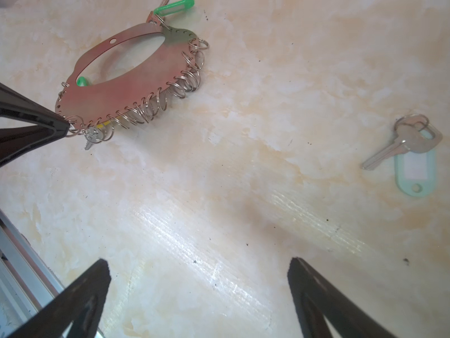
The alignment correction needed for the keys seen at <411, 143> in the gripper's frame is 166 millimetres to the right and 33 millimetres up.
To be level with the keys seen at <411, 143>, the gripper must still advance 73 millimetres.
